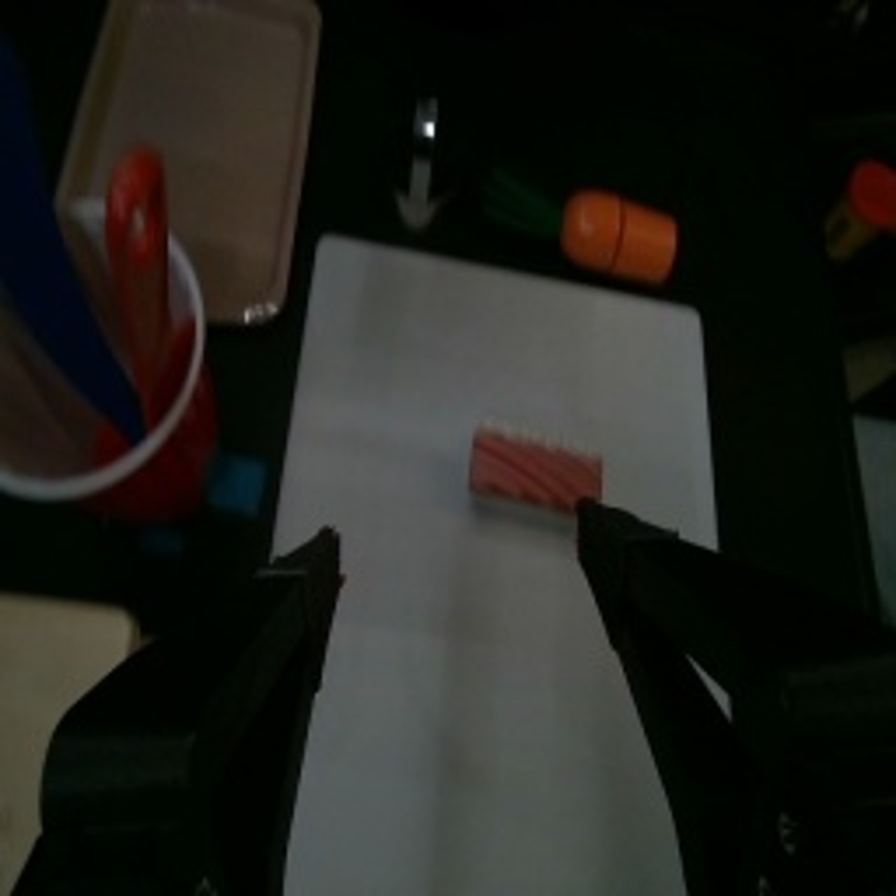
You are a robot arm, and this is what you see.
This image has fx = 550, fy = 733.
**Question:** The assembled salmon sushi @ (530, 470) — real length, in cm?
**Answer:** roughly 7.3 cm

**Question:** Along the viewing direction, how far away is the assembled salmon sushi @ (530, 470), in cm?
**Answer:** roughly 29.8 cm

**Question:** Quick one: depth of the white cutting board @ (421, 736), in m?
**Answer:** roughly 0.294 m

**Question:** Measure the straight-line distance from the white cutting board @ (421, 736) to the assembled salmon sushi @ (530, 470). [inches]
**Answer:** roughly 4.8 in

